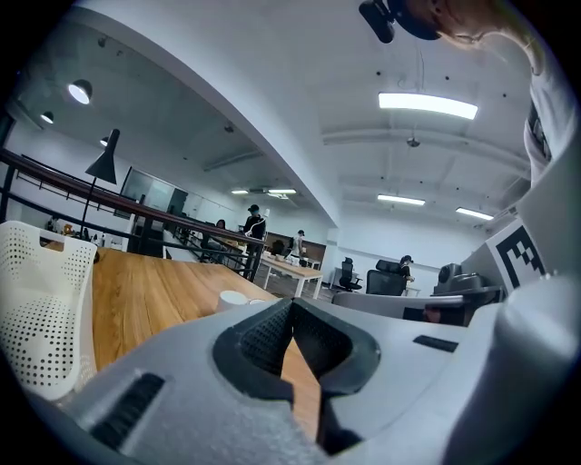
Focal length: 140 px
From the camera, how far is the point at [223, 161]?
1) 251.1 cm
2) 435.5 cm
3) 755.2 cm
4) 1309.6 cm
2)
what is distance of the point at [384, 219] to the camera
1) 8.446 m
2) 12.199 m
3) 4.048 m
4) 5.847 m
3)
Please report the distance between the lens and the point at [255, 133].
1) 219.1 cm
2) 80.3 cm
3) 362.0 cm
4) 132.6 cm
4)
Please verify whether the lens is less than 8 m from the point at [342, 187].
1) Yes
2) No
1)
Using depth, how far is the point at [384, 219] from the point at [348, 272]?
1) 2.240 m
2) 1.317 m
1)
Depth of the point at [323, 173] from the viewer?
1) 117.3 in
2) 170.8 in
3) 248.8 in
1)
